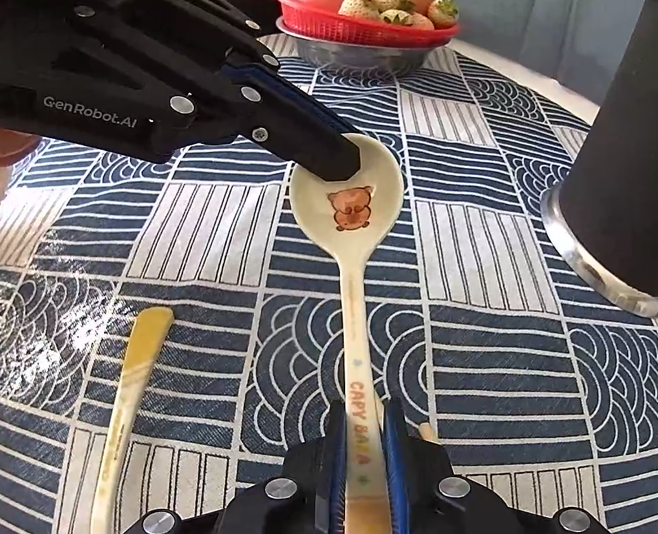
**Please determine how far apart the spoon at [353, 296] and the point at [609, 340] are.**
roughly 5.7 inches

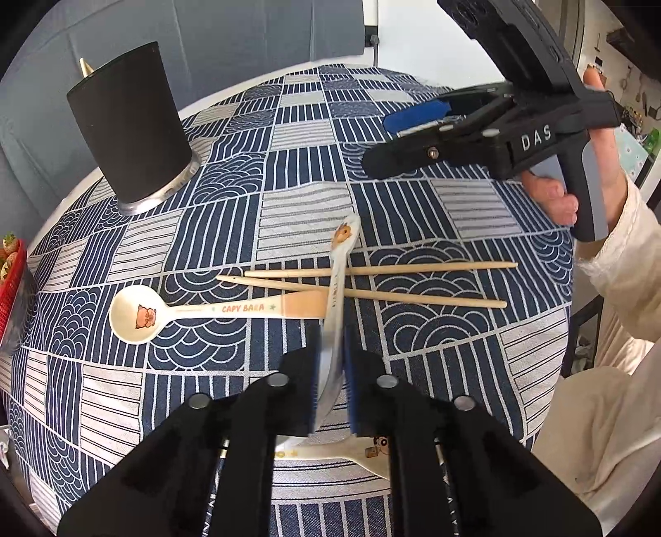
**Please determine how far apart the point at [507, 353] and the point at [375, 212] are.**
roughly 5.5 inches

